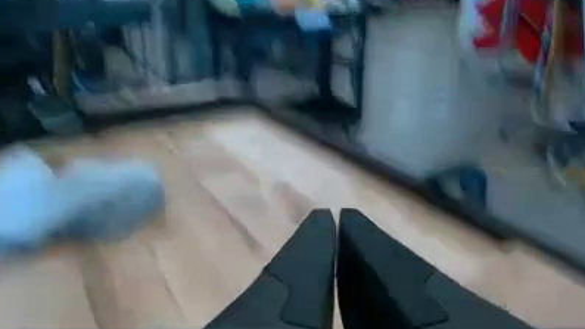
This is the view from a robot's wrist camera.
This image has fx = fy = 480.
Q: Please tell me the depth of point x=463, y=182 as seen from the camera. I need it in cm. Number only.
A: 52.7
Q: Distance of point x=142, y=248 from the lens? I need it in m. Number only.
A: 0.460
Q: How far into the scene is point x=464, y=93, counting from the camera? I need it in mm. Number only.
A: 3895
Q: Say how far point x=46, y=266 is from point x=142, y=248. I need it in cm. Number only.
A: 8.3
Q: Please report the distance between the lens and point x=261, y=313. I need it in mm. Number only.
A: 62
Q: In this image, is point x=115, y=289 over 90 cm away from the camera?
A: no
